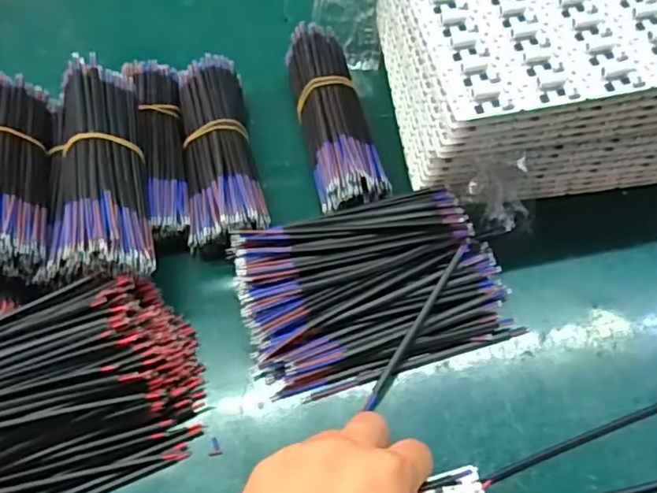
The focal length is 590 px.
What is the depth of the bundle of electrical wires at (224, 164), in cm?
41.7
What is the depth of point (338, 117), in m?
0.40
